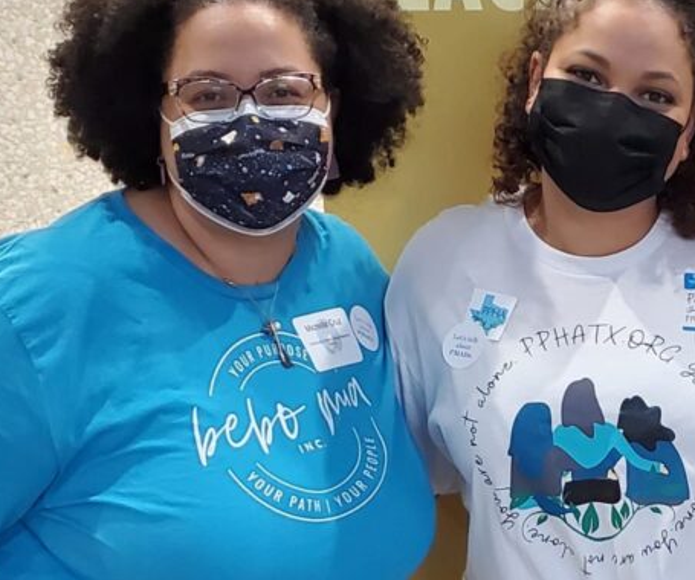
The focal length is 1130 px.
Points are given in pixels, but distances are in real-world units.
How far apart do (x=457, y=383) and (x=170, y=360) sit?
0.37 metres

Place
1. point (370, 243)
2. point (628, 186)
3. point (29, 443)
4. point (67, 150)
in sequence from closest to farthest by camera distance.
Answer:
1. point (29, 443)
2. point (628, 186)
3. point (370, 243)
4. point (67, 150)

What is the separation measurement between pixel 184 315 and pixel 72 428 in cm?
16

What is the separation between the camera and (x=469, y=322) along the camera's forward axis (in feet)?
4.56

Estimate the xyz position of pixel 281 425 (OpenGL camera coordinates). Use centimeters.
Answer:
(-7, -14, -121)

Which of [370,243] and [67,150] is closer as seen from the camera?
[370,243]

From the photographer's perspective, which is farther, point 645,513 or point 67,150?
point 67,150

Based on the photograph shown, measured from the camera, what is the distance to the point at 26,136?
2693mm

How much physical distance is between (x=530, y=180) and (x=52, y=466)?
0.77 meters

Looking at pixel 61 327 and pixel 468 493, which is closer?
pixel 61 327

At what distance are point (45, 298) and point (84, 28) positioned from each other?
15.8 inches

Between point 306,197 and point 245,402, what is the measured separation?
244 millimetres

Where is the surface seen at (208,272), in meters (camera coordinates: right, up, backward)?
(-0.15, 0.02, -1.28)

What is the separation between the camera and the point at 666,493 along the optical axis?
1.27 metres

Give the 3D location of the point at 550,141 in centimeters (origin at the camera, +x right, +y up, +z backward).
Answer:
(25, 18, -135)

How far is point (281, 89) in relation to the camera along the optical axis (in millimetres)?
1281

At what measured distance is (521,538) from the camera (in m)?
1.31

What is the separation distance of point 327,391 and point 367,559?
0.19 meters

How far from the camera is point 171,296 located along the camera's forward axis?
1227mm

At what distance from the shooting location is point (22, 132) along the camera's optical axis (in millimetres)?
2695

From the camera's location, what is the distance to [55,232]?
1.23 m

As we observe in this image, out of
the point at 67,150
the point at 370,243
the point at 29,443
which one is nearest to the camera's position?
the point at 29,443

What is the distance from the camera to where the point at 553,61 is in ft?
4.56
